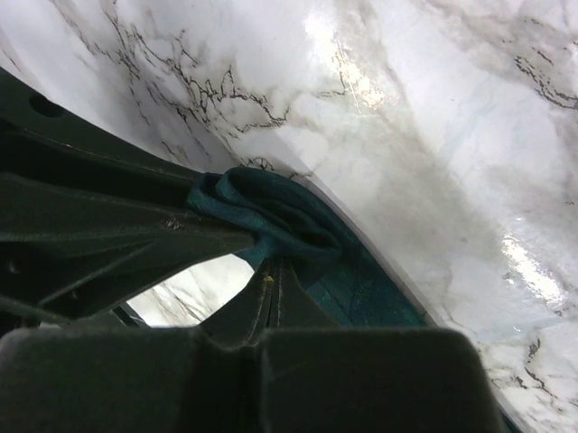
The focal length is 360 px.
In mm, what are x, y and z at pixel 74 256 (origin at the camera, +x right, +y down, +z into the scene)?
(-77, 14, 125)

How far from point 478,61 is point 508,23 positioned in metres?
0.011

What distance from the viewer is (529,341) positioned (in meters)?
0.135

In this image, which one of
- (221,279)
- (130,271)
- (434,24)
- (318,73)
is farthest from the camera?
(221,279)

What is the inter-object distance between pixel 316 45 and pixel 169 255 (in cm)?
9.4

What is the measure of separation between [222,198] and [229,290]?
0.090m

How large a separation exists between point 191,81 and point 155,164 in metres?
0.045

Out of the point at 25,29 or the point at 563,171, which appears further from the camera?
the point at 25,29

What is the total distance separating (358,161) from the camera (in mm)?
132

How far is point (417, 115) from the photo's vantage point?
115 millimetres

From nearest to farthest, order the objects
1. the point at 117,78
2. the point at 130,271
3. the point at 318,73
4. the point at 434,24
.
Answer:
the point at 434,24 → the point at 318,73 → the point at 130,271 → the point at 117,78

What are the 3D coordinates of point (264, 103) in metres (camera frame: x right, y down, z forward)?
(-0.011, -0.045, 0.138)

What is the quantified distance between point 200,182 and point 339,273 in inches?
2.80

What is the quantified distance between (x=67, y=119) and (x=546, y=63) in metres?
0.142

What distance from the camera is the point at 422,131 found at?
11.6cm

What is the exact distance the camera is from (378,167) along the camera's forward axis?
0.424 ft

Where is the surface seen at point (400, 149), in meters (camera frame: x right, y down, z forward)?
(0.038, -0.024, 0.123)

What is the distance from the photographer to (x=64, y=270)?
12.4 cm

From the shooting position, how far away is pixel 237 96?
0.142m

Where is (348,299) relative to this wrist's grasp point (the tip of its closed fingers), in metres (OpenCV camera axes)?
(0.032, 0.018, 0.013)

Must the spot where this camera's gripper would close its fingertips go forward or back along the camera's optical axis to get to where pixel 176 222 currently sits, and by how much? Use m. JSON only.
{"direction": "back", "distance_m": 0.026}

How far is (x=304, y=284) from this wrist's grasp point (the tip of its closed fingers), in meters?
0.018

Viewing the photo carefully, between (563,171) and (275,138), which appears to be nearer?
(563,171)

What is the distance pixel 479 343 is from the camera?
146 millimetres

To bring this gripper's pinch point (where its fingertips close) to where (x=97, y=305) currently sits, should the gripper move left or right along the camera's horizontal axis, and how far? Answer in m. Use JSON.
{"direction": "left", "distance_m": 0.071}

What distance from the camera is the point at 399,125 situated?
0.119 m

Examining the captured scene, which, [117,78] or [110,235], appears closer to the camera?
[110,235]
